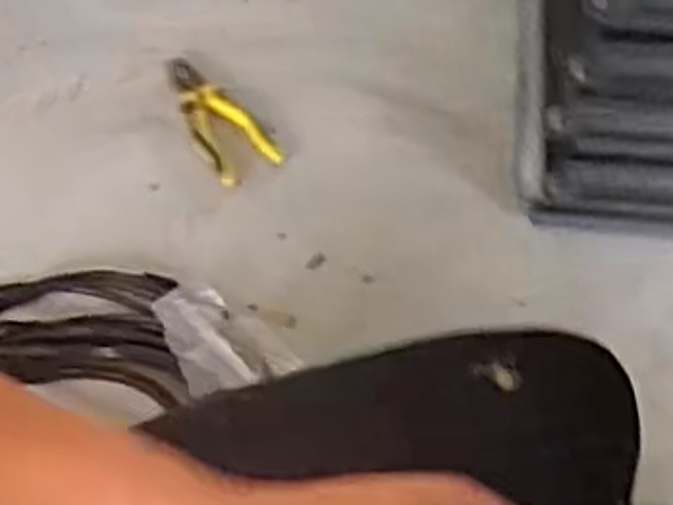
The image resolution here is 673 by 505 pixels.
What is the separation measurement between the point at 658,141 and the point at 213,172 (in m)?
0.43

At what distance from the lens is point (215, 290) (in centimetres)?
117.3

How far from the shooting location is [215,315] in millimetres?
1151

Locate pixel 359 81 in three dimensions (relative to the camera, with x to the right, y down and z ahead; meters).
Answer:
(0.024, -0.179, 1.290)

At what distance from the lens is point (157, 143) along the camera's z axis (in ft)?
4.19

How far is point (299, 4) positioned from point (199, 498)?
3.481ft

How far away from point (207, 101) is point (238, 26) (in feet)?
0.41

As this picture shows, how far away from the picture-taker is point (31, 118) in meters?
1.32

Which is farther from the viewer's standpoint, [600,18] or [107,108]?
[107,108]

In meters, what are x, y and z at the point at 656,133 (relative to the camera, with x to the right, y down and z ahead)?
(0.288, -0.107, 1.110)

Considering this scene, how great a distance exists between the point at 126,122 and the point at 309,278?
28.2 cm

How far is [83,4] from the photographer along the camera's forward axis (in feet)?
4.56

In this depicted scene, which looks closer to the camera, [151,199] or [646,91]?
[646,91]

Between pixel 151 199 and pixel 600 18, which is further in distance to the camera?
pixel 151 199

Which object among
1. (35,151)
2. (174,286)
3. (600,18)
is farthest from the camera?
(35,151)

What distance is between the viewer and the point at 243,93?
1288mm

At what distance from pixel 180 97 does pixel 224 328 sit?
28.7 cm

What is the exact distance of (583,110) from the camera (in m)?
1.10

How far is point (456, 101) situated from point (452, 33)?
0.276ft

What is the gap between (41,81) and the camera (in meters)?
1.34

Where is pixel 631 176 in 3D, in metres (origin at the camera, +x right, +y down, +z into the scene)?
(0.275, -0.071, 1.150)

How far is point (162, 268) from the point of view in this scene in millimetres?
1197

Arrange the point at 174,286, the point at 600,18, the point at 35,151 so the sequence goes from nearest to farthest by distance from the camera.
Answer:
the point at 600,18 → the point at 174,286 → the point at 35,151
